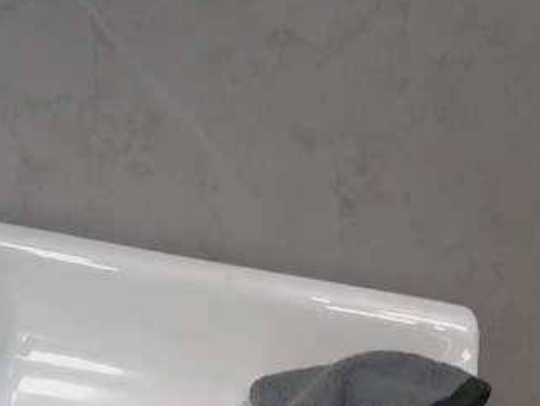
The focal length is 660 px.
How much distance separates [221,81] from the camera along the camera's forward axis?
0.32 metres

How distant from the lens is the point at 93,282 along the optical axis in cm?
31.3

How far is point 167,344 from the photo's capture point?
30.6 centimetres

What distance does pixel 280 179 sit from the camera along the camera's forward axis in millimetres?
327

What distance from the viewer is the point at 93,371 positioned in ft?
0.99

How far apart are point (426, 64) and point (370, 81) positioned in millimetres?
27

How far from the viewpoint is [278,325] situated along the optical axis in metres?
0.31

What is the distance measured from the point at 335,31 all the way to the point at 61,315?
0.591ft

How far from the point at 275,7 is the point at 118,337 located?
0.541 feet

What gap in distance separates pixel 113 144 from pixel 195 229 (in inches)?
2.18

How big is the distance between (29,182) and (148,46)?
8.8 cm

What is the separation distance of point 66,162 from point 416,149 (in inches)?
6.59

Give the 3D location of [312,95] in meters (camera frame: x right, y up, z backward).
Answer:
(0.020, 0.050, -0.315)

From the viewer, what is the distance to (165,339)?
30.6cm

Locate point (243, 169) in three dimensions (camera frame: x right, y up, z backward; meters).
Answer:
(-0.012, 0.016, -0.327)

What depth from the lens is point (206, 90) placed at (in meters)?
0.32

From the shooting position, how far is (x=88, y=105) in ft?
1.06

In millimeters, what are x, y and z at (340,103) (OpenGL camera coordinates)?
(34, 46, -315)
